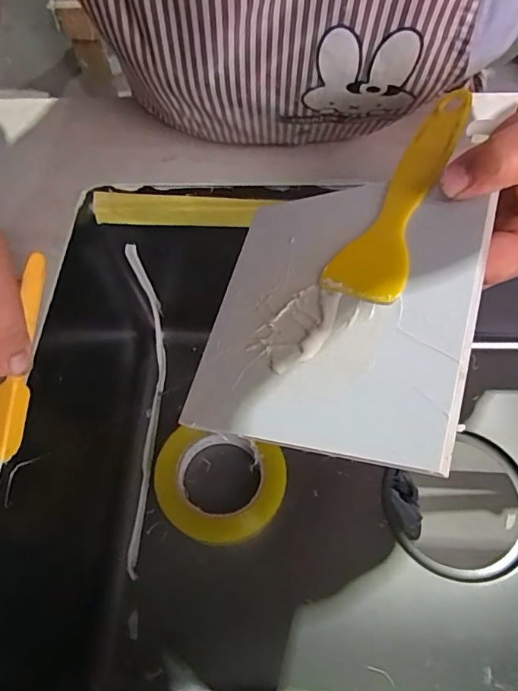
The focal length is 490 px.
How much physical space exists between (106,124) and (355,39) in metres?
0.252

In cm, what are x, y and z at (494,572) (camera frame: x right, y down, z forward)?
(21.3, 20.6, 44.6)

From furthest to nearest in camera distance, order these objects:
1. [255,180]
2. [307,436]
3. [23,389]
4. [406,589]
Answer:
[406,589] > [255,180] > [23,389] > [307,436]

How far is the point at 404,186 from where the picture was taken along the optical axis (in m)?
0.254

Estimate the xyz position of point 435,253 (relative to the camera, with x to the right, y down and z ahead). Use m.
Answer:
(0.082, -0.043, 0.228)

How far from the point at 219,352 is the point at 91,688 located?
0.312 m

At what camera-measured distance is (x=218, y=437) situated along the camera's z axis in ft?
1.615

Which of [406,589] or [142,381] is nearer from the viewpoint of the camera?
[406,589]

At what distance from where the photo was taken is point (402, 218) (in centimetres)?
24.7

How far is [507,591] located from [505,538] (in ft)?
2.225

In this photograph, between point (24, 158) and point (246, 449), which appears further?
point (246, 449)

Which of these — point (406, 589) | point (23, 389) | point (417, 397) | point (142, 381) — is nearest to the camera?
point (417, 397)

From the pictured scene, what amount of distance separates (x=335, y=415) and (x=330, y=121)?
0.221 metres

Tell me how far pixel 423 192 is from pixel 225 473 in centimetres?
33.7

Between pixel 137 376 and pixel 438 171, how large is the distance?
0.370 metres

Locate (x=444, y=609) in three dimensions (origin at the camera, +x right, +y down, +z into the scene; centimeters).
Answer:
(16.3, 23.2, 43.2)

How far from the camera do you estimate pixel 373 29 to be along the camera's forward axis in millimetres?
247

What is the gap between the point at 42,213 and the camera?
0.381m

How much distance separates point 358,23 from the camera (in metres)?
0.244

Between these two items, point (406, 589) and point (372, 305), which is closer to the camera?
point (372, 305)

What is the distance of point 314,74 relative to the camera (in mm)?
277

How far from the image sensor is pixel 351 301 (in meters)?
0.245

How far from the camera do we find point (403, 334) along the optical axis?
219 millimetres
